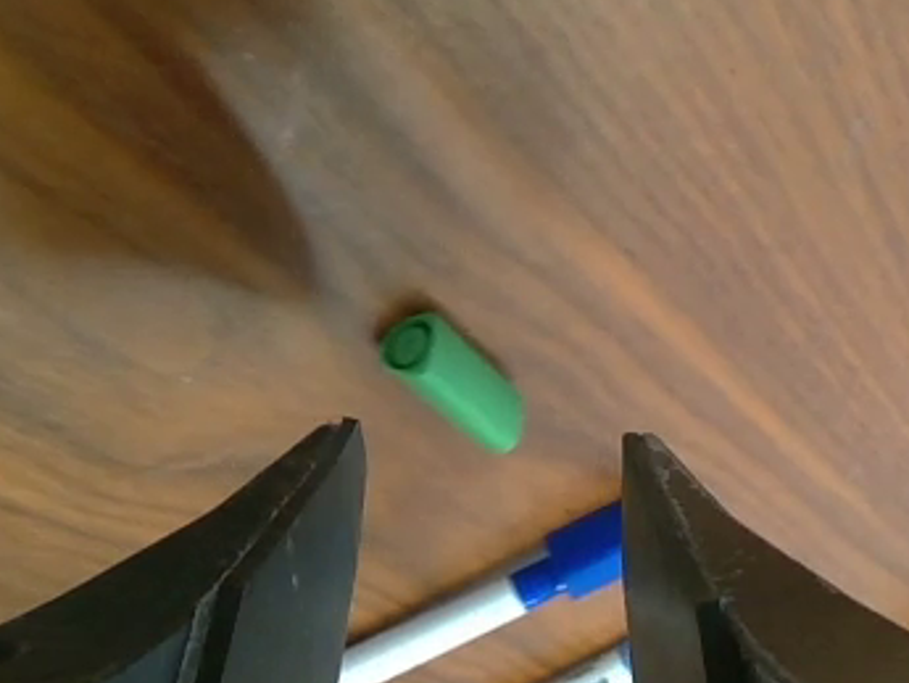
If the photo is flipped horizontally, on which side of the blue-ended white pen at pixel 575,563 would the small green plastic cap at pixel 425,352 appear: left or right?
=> right
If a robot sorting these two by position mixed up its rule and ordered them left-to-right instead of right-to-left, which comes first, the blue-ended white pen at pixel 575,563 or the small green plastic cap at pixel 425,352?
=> the small green plastic cap
